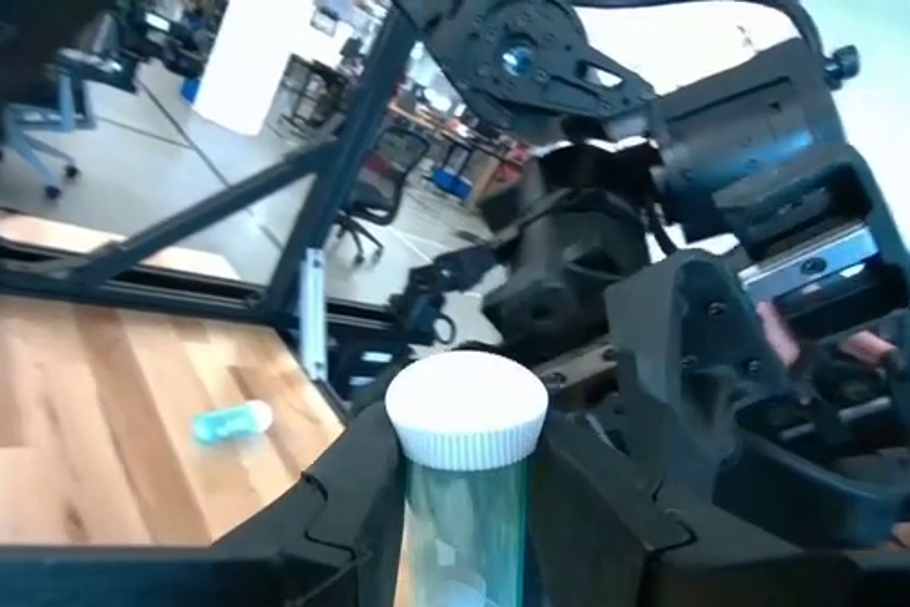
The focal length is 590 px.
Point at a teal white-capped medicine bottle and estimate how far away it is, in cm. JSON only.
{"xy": [243, 419], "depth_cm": 50.7}
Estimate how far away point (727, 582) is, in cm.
4.7
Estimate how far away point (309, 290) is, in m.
0.682
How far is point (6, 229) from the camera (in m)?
0.554
